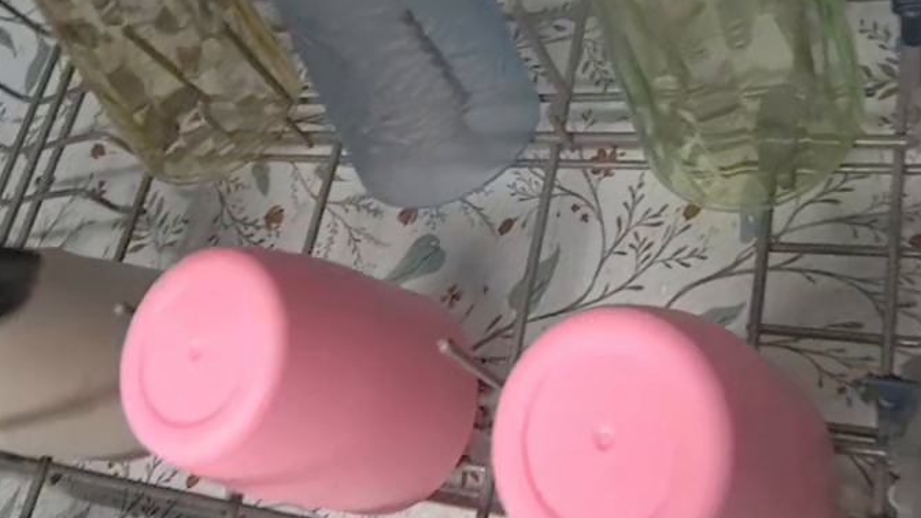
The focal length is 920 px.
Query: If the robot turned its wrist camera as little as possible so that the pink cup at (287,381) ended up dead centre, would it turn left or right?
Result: left
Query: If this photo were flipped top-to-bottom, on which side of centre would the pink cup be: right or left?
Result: left
